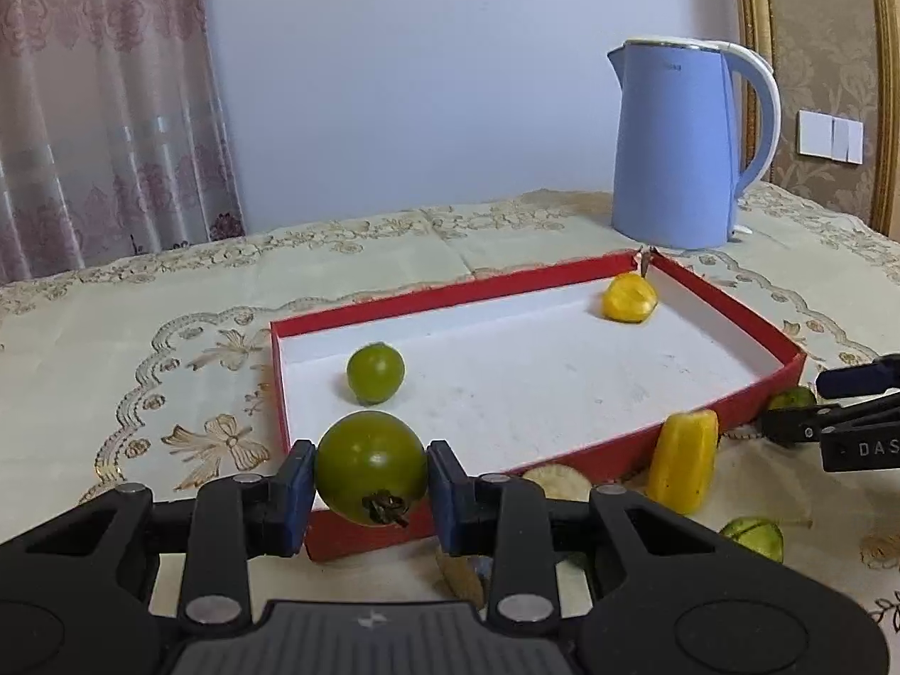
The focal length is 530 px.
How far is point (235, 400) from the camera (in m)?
0.34
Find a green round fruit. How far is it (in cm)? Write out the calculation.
Position in the image: (369, 457)
Edge pixels: (370, 411), (370, 525)
Size in the image = 525 - 411 = 114 px
Actual size ~ 3.0 cm
Depth = focal length * actual size / size in the image = 530 * 3.0 / 114 = 13.9 cm
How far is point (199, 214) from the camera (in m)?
1.32
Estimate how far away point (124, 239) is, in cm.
104.0
